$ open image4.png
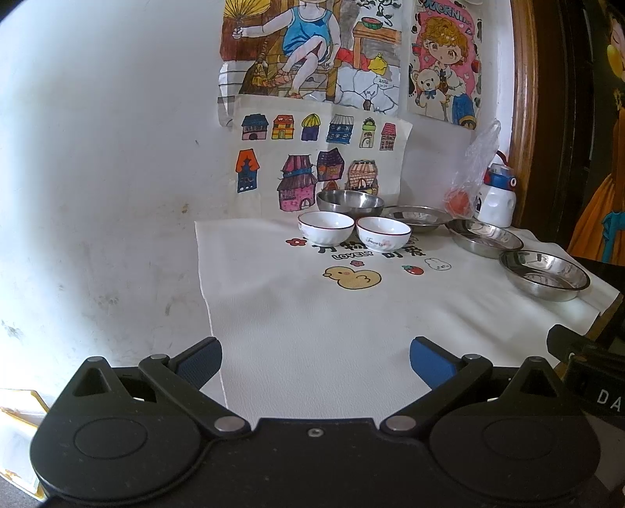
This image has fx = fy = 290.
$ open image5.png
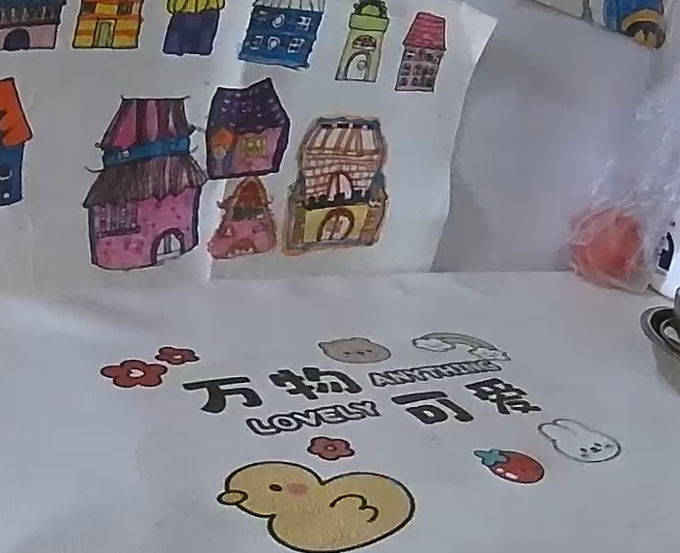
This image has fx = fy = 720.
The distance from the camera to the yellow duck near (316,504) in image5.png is 25.6 cm.
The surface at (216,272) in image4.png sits 35.5 cm from the camera.
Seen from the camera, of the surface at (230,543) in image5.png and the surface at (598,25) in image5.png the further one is the surface at (598,25) in image5.png.
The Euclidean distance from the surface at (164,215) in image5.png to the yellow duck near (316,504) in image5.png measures 26.8 cm.
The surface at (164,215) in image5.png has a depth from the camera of 46.8 cm.
